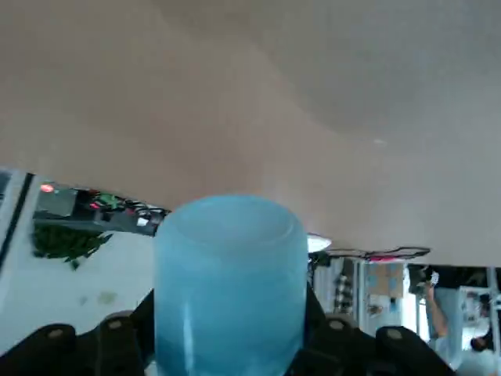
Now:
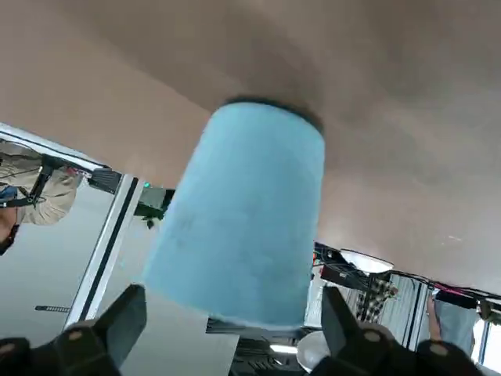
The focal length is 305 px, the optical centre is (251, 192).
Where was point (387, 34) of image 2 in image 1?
out of view
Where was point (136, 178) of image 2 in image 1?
[30, 175]
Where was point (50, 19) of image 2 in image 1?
out of view
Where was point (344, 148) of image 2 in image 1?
out of view
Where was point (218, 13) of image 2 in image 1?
out of view
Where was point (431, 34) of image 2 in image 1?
out of view
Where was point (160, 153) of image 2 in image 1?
[37, 95]
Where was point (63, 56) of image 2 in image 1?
out of view
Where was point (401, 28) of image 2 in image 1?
out of view
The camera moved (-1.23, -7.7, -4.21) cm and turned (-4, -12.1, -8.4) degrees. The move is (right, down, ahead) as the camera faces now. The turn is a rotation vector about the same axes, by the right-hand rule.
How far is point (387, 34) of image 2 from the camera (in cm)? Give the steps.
Match in image 1: out of view, so can't triangulate
Estimated depth ≈ 7.6 cm
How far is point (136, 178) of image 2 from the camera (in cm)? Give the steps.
Match in image 1: (30, 175)
Lens distortion: small
With the camera's turn undone = (30, 175) rotated by (4, 12.1, 8.4) degrees = (120, 132)
Disparity in y = 132 − 178 = -46 px
Pixels from centre = 132 − 192 = -60 px
Depth = (focal length × move down − pixels from centre × move ahead) / disparity = (305 × (-7.7) − (-60) × (-4.21)) / (-46) = (-2348.5 − 252.6) / (-46) = -2601.1 / (-46) = 56.5 cm
